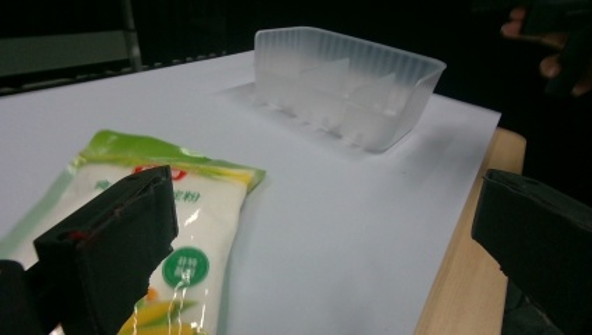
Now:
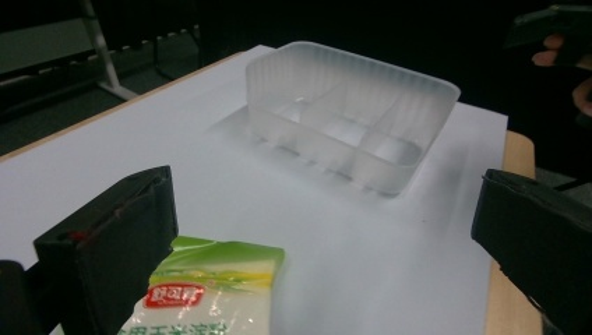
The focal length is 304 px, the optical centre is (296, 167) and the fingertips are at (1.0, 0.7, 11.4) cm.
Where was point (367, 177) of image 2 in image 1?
[355, 133]
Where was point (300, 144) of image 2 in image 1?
[297, 105]
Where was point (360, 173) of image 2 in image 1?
[349, 129]
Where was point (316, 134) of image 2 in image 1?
[310, 91]
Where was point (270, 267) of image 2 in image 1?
[249, 173]
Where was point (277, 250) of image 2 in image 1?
[259, 169]
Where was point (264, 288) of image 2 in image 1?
[240, 183]
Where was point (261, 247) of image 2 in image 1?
[245, 166]
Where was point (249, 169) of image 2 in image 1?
[247, 122]
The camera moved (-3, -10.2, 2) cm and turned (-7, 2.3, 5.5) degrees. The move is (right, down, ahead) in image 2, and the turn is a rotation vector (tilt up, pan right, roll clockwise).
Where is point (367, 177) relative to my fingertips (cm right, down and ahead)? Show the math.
Same point in image 1: (355, 133)
Lens distortion: small
Corrected for the turn = (355, 133) rotated by (7, -2.3, -5.5) degrees = (338, 90)
Parallax in y = 90 − 177 = -87 px
Pixels from centre = 90 − 167 = -77 px
Depth = (focal length × move down − pixels from centre × move ahead) / parallax = (304 × (-10.2) − (-77) × 2) / (-87) = (-3100.8 − (-154)) / (-87) = -2946.8 / (-87) = 33.9 cm
Right of the camera = (x − centre x) × depth / focal length = (367 − 296) × 33.9 / 304 = 7.9 cm
Down from the camera = (y − centre y) × depth / focal length = (177 − 167) × 33.9 / 304 = 1.1 cm
Offset = (right, down, depth) − fingertips = (7.9, 1.1, 33.9) − (1.0, 0.7, 11.4) = (6.9, 0.4, 22.5) cm
Would the fingertips close on that exact spot? no
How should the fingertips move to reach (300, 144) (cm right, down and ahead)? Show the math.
Same point in image 1: (297, 105)
Lens distortion: small
Corrected for the turn = (297, 105) rotated by (7, -2.3, -5.5) degrees = (277, 66)
Parallax in y = 66 − 144 = -78 px
Pixels from centre = 66 − 167 = -101 px
Depth = (focal length × move down − pixels from centre × move ahead) / parallax = (304 × (-10.2) − (-101) × 2) / (-78) = (-3100.8 − (-202)) / (-78) = -2898.8 / (-78) = 37.2 cm
Right of the camera = (x − centre x) × depth / focal length = (300 − 296) × 37.2 / 304 = 0.5 cm
Down from the camera = (y − centre y) × depth / focal length = (144 − 167) × 37.2 / 304 = -2.8 cm
Offset = (right, down, depth) − fingertips = (0.5, -2.8, 37.2) − (1.0, 0.7, 11.4) = (-0.5, -3.5, 25.8) cm
Would the fingertips close on that exact spot? no
